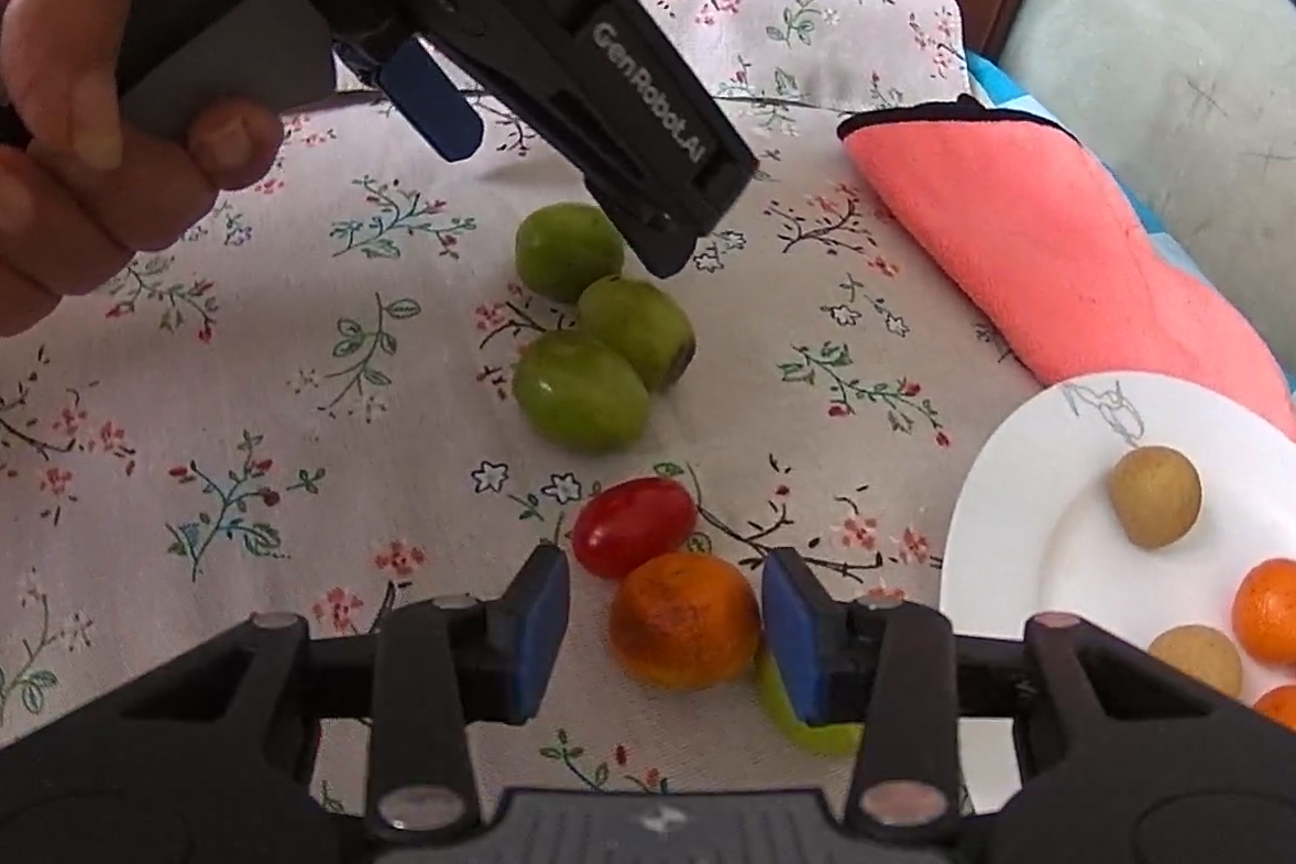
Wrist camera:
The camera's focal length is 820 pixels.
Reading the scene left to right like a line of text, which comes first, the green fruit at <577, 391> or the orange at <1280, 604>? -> The green fruit
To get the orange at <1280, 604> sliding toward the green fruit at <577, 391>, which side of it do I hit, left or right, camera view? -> Right
